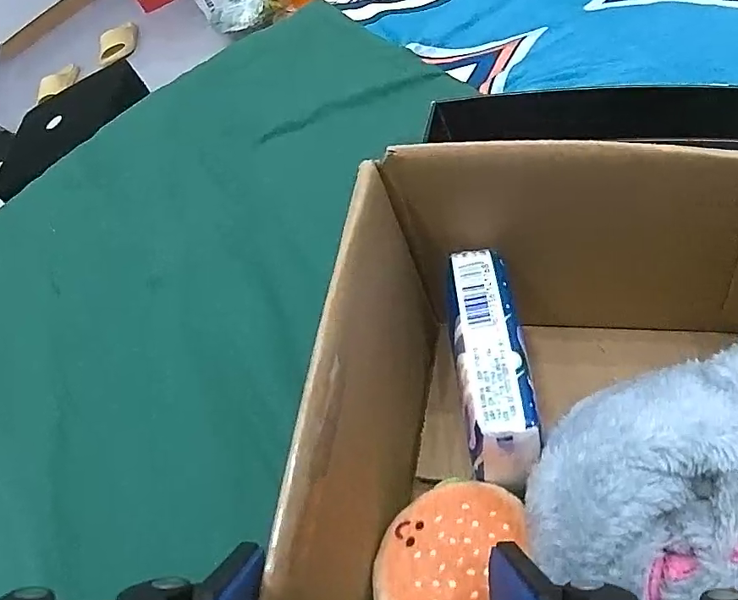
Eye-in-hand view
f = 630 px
- How far away from the viewer does the burger plush at [447, 578] sit?
- roughly 0.160 meters
- which is deeper point [360, 255] or point [464, 122]
- point [464, 122]
- What distance separates the green cloth at [49, 349] from the camera?
- roughly 0.357 meters
- What distance is the blue-and-white carton at [489, 358] from the camera at?
- roughly 0.177 meters
- distance from camera to the grey fluffy plush at [675, 476]?
- roughly 0.136 meters
- For this image, determine the depth of the cardboard box at [557, 197].
- roughly 0.183 meters
- What distance separates point [105, 128] from the camera?
- roughly 0.478 meters
- From the burger plush at [447, 578], how far is the cardboard box at [557, 197]?
- roughly 0.116 meters
